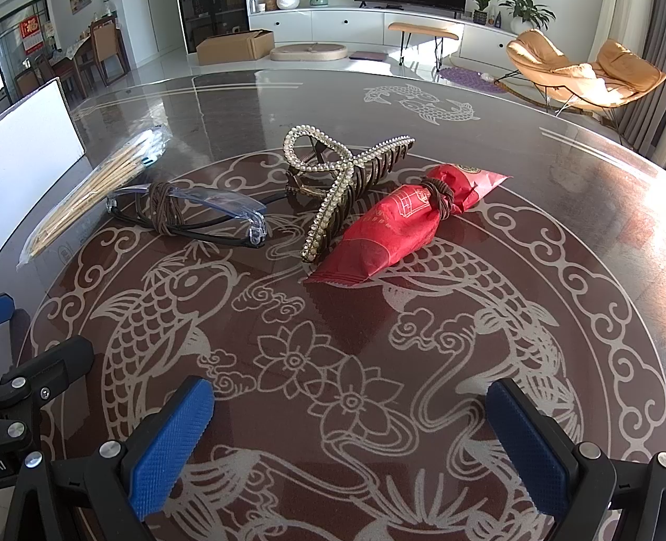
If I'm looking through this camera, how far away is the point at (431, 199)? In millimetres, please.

Around 147 mm

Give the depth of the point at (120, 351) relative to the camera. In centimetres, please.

Around 12.5 cm

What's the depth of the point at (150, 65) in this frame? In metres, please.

Around 2.983 m

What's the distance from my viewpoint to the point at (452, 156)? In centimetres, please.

Around 21.3 cm

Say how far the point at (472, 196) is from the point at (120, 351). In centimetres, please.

Around 19.1 cm

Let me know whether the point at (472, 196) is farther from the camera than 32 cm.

No

